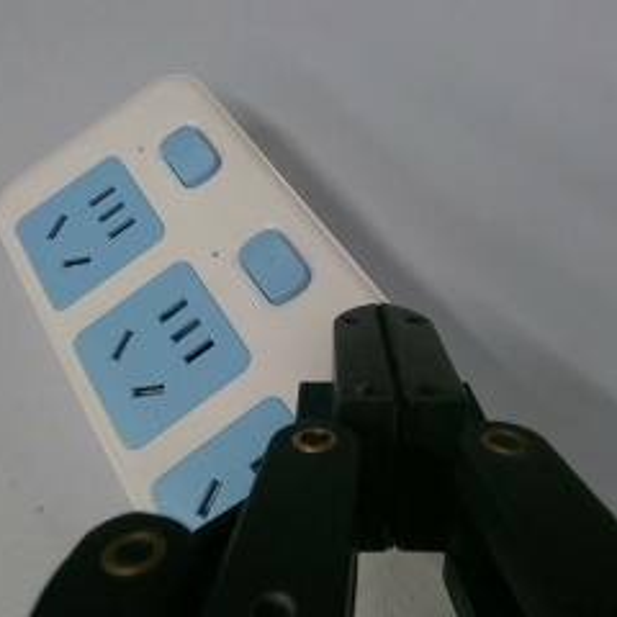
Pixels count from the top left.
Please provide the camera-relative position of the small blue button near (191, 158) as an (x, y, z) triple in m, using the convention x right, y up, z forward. (-0.033, 0.039, 0.144)
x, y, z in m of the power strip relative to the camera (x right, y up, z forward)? (-0.031, 0.008, 0.133)
